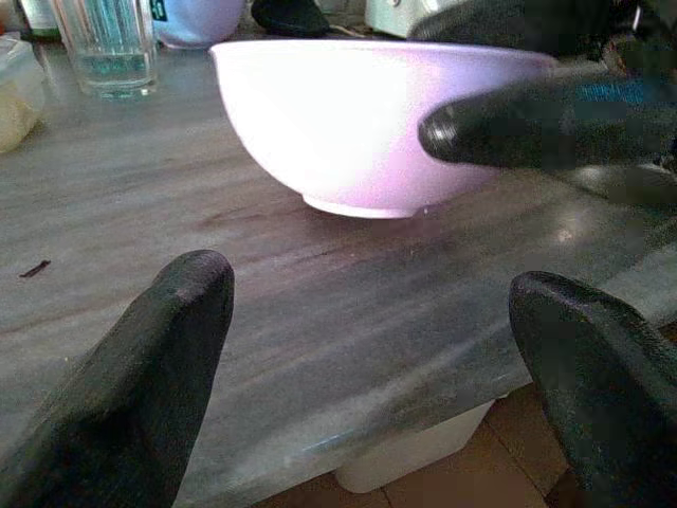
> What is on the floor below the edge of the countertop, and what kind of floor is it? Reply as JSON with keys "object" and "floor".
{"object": "white bin-like container", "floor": "brown tiles"}
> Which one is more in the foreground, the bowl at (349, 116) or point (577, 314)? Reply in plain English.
Point (577, 314) sits closer.
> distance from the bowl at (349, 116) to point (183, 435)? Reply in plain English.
About 9.2cm.
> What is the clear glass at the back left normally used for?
It is normally used for drinking water or other beverages.
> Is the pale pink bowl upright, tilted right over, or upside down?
Upright, slightly tilted
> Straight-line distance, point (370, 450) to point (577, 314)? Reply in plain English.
About 7.8cm, straight-line.
